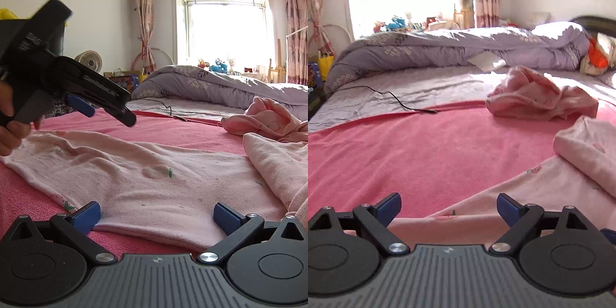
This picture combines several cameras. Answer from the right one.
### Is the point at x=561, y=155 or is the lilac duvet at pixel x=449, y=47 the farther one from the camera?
The lilac duvet at pixel x=449, y=47 lies farther out.

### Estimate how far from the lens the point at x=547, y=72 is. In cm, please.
84.0 cm, roughly.

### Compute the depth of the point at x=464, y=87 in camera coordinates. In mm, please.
About 571 mm from the camera.

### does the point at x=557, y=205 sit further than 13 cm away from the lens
Yep.

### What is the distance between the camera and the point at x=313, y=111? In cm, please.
Approximately 129.8 cm.

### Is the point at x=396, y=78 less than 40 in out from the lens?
Yep.

